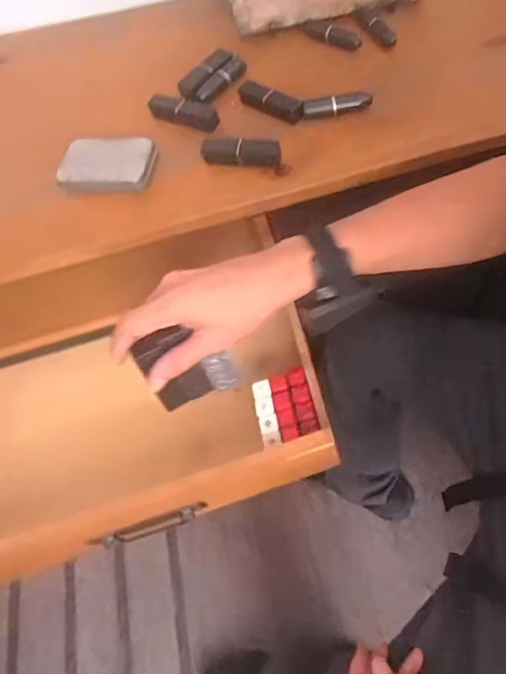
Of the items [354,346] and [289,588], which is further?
[289,588]

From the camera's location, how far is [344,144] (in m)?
0.477

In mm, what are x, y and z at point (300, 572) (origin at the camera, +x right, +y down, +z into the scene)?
(118, 492, 1113)

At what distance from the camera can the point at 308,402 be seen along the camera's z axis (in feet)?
1.993

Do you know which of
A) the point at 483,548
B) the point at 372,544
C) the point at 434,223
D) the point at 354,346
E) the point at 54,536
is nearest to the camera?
the point at 434,223

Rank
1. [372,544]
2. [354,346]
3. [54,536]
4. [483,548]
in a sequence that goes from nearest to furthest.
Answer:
[483,548], [54,536], [354,346], [372,544]

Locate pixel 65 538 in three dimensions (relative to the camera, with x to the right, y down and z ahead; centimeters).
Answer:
(-18.7, 20.7, 60.9)

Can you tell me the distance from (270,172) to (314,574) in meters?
0.917

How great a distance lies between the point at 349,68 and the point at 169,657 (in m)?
1.180

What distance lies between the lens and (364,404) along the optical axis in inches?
29.95

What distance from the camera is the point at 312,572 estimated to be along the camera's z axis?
110.7 cm

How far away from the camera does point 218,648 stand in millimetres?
1068

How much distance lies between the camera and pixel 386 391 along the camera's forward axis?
29.42 inches

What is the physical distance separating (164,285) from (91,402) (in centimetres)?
39.8

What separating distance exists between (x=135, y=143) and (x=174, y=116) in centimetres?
5.9

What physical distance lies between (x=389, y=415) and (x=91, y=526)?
1.363 ft

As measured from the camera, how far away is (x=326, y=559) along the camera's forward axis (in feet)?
3.639

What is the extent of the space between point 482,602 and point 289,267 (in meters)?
0.378

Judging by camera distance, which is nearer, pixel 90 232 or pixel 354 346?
pixel 90 232

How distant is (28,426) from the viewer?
757 millimetres

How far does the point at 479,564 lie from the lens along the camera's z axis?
1.596ft

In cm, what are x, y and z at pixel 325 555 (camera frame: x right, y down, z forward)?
(17.1, 46.4, 111.2)

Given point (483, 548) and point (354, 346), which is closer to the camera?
point (483, 548)
